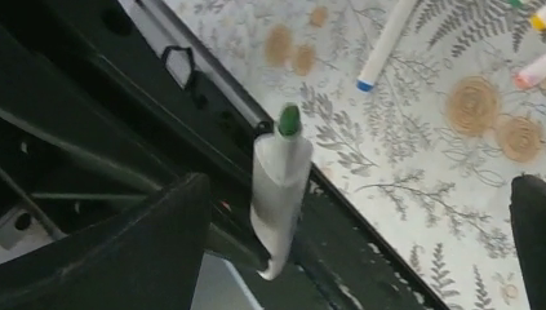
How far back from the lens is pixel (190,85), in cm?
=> The depth is 61.0 cm.
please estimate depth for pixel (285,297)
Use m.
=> About 0.468 m from the camera.
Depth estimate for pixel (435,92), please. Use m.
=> Depth: 0.371 m.
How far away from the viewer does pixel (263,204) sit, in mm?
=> Somewhere near 160 mm.
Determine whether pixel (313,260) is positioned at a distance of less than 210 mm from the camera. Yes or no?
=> No
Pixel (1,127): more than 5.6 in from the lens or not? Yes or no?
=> Yes
